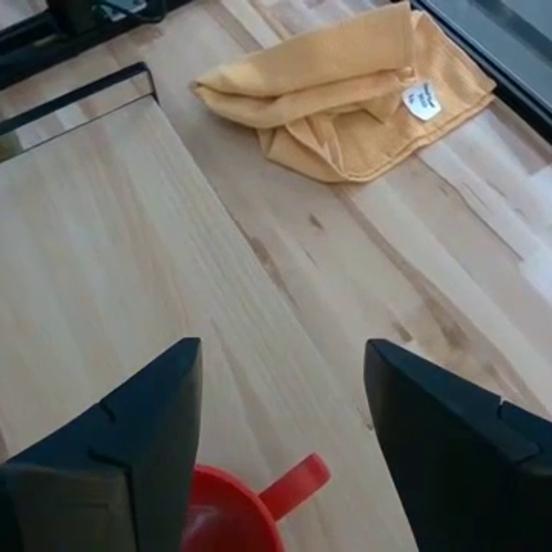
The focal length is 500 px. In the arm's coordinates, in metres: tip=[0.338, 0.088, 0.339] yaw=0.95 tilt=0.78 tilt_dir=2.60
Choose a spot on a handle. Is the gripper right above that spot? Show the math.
Handle: at (304, 480)
Where the gripper would land: (294, 445)
Offset right in the image: about 0.003 m
Offset up in the image: about -0.021 m
Image right, in the arm's axes = (cos(yaw), sin(yaw)) = (cos(0.95), sin(0.95)) = (0.582, 0.813)
Image up, in the arm's axes = (-sin(yaw), cos(yaw)) = (-0.813, 0.582)
Move = offset right * image right + offset up * image up = 0.003 * (0.582, 0.813) + (-0.021) * (-0.813, 0.582) = (0.019, -0.010) m
Goal = tip + move = (0.338, 0.088) + (0.019, -0.010) = (0.357, 0.078) m
Distance to move = sqrt(0.019^2 + (-0.010)^2) = 0.021 m
Lined up (within 0.02 m)? 0.021 >= 0.02, so no
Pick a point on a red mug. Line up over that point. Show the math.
Red mug: at (232, 514)
Where the gripper would land: (294, 445)
Offset right in the image: about -0.029 m
Offset up in the image: about -0.035 m
Image right, in the arm's axes = (cos(yaw), sin(yaw)) = (cos(0.95), sin(0.95)) = (0.582, 0.813)
Image up, in the arm's axes = (-sin(yaw), cos(yaw)) = (-0.813, 0.582)
Move = offset right * image right + offset up * image up = -0.029 * (0.582, 0.813) + (-0.035) * (-0.813, 0.582) = (0.012, -0.044) m
Goal = tip + move = (0.338, 0.088) + (0.012, -0.044) = (0.350, 0.044) m
Distance to move = sqrt(0.012^2 + (-0.044)^2) = 0.046 m
Lined up to begin with (within 0.02 m)? 0.046 >= 0.02, so no
